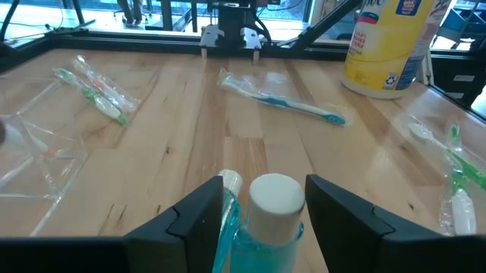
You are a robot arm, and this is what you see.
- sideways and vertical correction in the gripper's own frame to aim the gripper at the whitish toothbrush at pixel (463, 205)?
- The gripper should go 0.178 metres to the right and 0.070 metres down.
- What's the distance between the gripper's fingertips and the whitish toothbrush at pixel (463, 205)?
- Distance is 0.207 metres.
